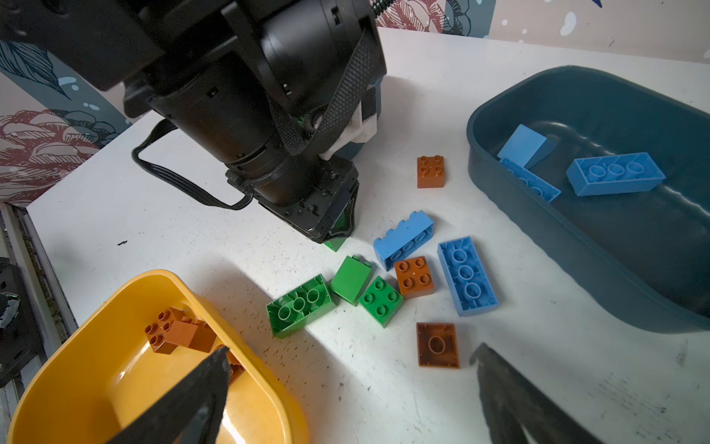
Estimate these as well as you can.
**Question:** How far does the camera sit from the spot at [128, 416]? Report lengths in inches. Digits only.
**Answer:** 9.8

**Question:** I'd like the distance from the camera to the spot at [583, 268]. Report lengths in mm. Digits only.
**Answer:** 202

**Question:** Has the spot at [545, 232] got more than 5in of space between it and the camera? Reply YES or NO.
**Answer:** YES.

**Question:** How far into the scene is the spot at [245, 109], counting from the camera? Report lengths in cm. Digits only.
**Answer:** 13.9

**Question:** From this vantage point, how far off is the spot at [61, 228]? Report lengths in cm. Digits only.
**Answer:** 42.7

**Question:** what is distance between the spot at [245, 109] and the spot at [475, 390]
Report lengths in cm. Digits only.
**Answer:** 25.6

